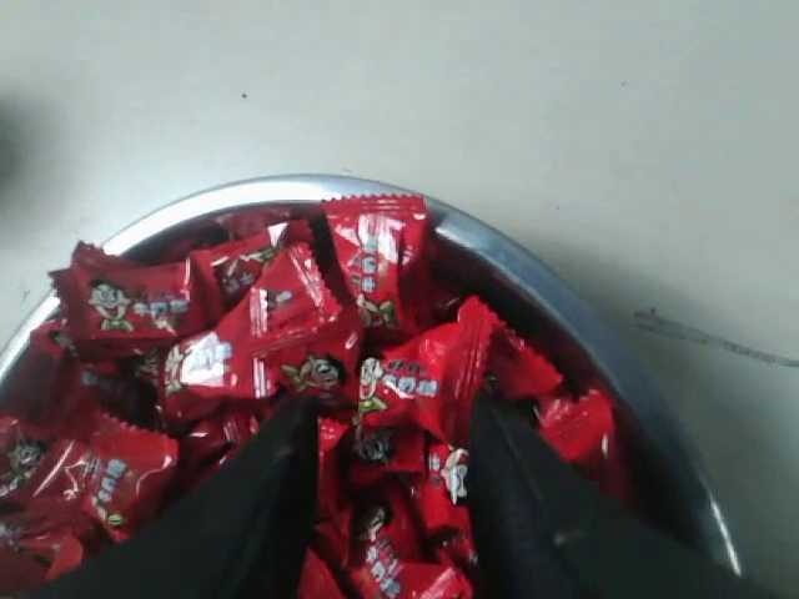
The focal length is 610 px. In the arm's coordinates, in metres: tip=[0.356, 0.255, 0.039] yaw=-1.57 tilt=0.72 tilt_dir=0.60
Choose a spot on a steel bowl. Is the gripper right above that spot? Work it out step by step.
Steel bowl: at (472, 255)
Spot straight below the gripper: (435, 433)
Offset right in the picture ≈ 0.009 m
Offset up in the picture ≈ 0.041 m
Picture right, in the arm's axes = (cos(yaw), sin(yaw)) = (cos(-1.57), sin(-1.57)) = (0.001, -1.000)
Picture up, in the arm's axes = (-sin(yaw), cos(yaw)) = (1.000, 0.001)
Move = offset right × picture right + offset up × picture up = 0.009 × (0.001, -1.000) + 0.041 × (1.000, 0.001) = (0.041, -0.009) m
Target = tip + move = (0.356, 0.255) + (0.041, -0.009) = (0.397, 0.246) m
Distance to move = √(0.041² + (-0.009)²) = 0.042 m
Lined up (within 0.02 m)? 0.042 ≥ 0.02, so no
